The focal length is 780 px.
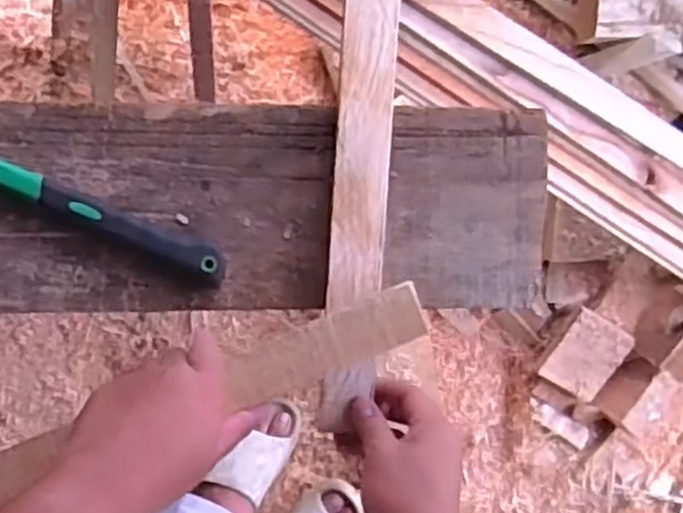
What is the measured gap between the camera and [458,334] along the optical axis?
1201 millimetres

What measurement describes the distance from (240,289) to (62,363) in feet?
2.335

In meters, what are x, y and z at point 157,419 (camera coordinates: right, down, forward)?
(-0.117, 0.105, 0.495)

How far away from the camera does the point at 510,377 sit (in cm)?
121.5

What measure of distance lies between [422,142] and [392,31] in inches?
3.28

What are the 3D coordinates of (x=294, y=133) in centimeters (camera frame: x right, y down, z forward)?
(-3.5, -9.0, 60.3)

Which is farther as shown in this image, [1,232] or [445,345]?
[445,345]

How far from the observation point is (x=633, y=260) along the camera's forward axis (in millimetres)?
1160

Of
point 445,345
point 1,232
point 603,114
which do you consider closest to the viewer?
point 1,232

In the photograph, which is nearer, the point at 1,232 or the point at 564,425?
the point at 1,232

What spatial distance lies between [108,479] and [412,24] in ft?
1.609

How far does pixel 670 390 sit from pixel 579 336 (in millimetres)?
184

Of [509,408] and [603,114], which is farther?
[509,408]

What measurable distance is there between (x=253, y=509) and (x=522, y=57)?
2.453ft

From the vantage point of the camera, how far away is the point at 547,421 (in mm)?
1214

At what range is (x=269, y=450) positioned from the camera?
3.856ft

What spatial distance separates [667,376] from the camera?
1.176 metres

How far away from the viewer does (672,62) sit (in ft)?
3.710

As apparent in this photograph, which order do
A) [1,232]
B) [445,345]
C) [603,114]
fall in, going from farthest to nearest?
[445,345] → [603,114] → [1,232]

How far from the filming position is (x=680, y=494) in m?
1.242

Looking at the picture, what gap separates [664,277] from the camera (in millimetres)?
1131

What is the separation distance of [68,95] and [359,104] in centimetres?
22.0

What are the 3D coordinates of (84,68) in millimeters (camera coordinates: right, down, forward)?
(-195, -139, 617)
